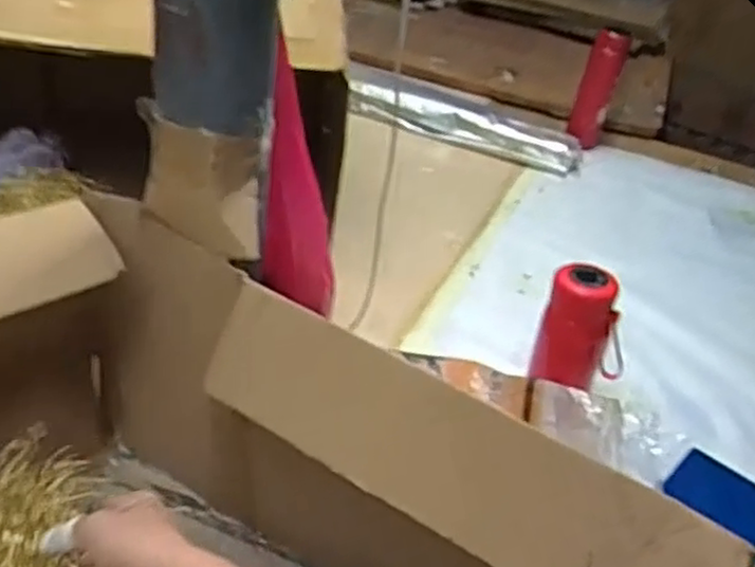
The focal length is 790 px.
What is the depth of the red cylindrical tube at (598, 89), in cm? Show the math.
Edge pixels: (621, 33), (582, 149)
Physical span ≈ 24.1 cm
Apparent span = sqrt((621 - 582)^2 + (149 - 33)^2) = 122 px
Distance = focal length * physical span / apparent span = 790 * 24.1 / 122 = 156.1 cm
